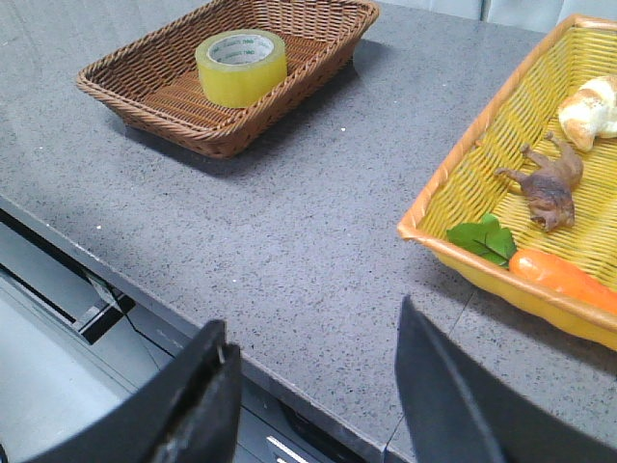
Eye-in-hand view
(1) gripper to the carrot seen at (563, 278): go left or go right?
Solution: Should be right.
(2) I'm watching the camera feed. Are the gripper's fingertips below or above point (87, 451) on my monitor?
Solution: In the photo, the gripper's fingertips are above point (87, 451).
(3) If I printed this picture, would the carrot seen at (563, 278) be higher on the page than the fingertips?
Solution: Yes.
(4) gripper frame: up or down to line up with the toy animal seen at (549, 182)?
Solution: Move the gripper down.
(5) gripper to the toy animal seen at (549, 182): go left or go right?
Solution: Should be right.
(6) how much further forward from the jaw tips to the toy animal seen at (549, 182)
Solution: 29.9 centimetres in the pointing direction.
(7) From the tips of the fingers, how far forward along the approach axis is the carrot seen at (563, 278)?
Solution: 20.7 centimetres along the approach axis.
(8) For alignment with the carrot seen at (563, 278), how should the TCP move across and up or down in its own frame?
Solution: Go 17.8 centimetres right and 8.7 centimetres down.
